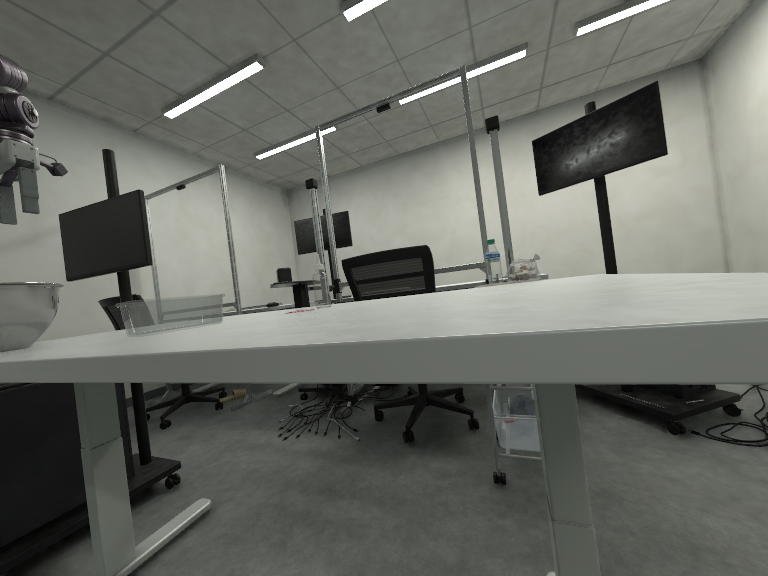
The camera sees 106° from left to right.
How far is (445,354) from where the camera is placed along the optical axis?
149mm

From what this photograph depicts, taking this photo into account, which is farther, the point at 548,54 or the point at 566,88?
the point at 566,88

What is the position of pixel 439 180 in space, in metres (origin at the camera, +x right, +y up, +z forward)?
(0.766, 1.485, 4.028)

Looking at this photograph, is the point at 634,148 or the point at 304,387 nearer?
the point at 634,148

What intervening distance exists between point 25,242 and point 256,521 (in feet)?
9.248

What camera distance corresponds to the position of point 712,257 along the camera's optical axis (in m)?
2.985

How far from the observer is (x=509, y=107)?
3.401 meters

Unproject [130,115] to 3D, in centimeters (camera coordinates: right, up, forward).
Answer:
(-238.5, 162.3, 274.4)

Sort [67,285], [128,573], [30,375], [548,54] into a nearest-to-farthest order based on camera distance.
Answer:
[30,375] < [128,573] < [67,285] < [548,54]

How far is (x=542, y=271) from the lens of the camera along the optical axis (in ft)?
11.772

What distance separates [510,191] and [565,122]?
3.073 ft

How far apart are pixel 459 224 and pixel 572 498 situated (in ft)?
12.480

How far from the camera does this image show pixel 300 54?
230.2 centimetres

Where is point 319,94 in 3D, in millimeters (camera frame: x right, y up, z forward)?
(-615, 1846, 2782)

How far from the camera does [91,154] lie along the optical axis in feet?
8.704

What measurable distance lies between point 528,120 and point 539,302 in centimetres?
424.4

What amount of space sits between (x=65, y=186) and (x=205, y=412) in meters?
2.255

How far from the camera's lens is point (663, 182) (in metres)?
3.108

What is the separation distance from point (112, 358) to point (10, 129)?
0.776 metres

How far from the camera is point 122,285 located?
1373mm

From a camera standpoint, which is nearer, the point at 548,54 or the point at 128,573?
the point at 128,573

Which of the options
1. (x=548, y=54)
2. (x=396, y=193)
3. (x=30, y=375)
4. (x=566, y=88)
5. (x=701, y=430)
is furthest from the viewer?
(x=396, y=193)

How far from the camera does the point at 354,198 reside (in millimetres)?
4552
